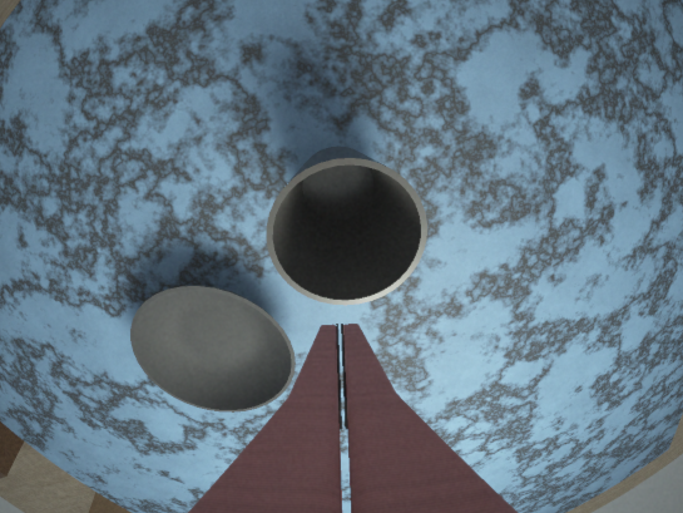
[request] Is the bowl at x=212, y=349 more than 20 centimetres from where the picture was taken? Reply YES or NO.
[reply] YES
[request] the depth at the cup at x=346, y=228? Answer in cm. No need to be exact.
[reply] approx. 24 centimetres
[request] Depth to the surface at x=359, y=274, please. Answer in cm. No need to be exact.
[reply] approx. 20 centimetres
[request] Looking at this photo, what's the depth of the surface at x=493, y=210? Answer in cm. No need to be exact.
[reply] approx. 25 centimetres
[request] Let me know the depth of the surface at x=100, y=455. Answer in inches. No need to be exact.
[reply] approx. 15 inches
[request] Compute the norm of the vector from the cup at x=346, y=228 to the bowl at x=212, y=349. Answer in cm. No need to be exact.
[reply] approx. 16 centimetres
